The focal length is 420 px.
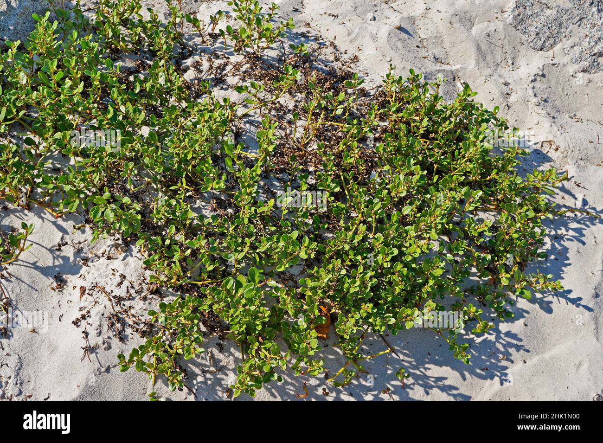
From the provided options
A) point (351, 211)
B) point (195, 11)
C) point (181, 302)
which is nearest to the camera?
point (181, 302)

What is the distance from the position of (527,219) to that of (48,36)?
14.1 feet

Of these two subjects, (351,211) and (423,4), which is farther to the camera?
(423,4)

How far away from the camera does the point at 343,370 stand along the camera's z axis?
2.78 m

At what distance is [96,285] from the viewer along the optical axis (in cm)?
302

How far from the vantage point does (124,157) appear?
130 inches

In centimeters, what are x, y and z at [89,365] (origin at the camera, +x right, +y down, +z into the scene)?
(-141, 96, 281)

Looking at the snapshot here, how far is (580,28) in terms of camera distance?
4500 mm

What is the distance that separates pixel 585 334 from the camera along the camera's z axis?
3.14 metres

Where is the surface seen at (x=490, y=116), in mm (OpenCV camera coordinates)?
(1657, -925, 3707)

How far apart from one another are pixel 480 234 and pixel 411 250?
2.57ft

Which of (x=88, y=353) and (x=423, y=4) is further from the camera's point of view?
(x=423, y=4)

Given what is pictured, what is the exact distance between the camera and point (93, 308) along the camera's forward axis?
9.68 ft

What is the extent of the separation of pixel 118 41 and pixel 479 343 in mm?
4061

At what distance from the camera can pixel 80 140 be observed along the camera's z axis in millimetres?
3414

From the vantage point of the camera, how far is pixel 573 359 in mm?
3053

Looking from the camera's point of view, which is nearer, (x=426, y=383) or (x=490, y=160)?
(x=426, y=383)

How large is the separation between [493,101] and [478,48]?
66 cm

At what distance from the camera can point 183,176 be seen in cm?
324

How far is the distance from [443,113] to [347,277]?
5.71 feet

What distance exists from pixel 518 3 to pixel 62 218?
4985 mm

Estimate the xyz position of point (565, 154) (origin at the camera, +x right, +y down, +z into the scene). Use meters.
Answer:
(2.42, -0.61, 3.88)

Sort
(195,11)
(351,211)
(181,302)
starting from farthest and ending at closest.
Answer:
(195,11), (351,211), (181,302)
